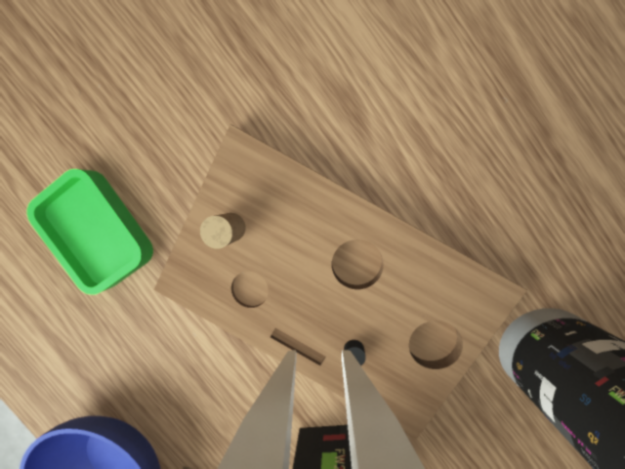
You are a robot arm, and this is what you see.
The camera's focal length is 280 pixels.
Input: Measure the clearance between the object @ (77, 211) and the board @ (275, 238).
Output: 1.7 cm
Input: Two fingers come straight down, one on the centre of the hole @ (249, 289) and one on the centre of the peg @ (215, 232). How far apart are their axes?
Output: 4.3 cm
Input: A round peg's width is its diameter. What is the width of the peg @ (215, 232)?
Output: 1.9 cm
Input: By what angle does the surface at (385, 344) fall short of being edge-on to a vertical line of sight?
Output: 90 degrees
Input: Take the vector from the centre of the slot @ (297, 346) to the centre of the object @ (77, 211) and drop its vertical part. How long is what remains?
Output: 16.6 cm
